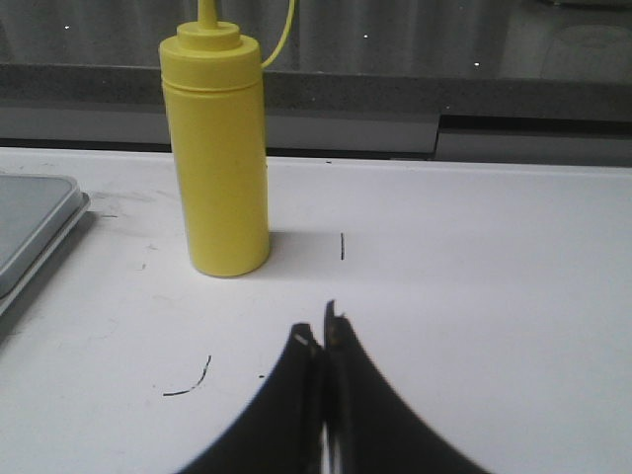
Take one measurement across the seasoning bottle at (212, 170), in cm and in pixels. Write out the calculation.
Real size ≈ 17.6 cm
Edge pixels: (201, 272), (228, 22)
Size in the image = sqrt((228 - 201)^2 + (272 - 22)^2) = 251 px
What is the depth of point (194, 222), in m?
0.345
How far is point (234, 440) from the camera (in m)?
0.068
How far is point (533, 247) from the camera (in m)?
0.410
